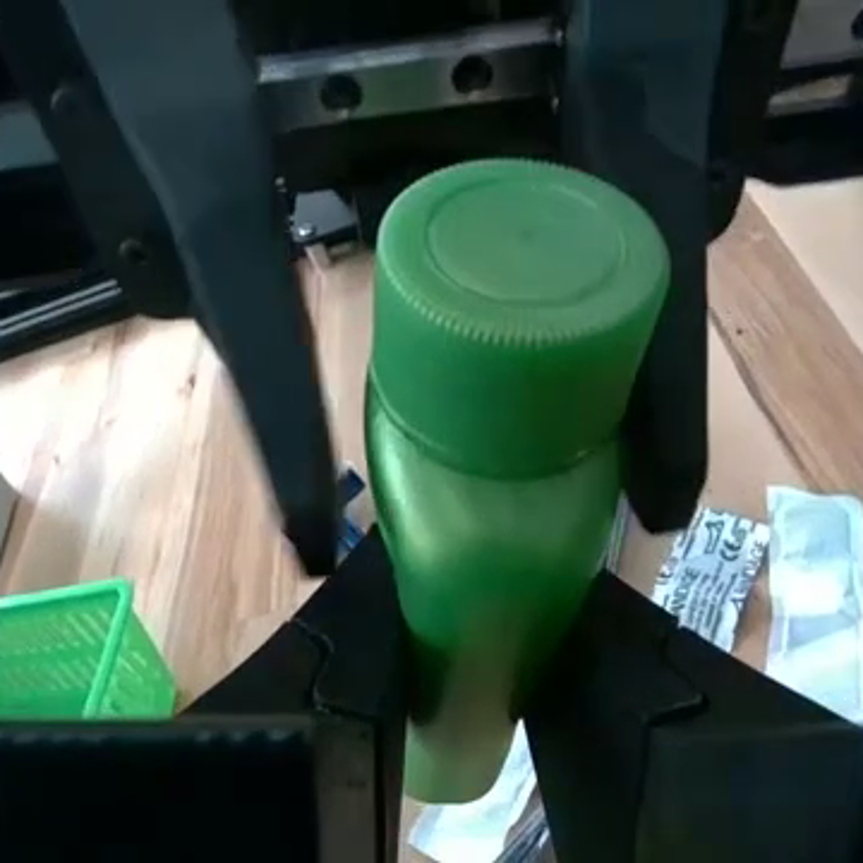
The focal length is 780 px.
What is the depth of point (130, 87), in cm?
9.0
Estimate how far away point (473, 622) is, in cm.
7.1
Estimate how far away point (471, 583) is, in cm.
6.8
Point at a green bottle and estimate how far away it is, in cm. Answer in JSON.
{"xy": [502, 454], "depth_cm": 6.2}
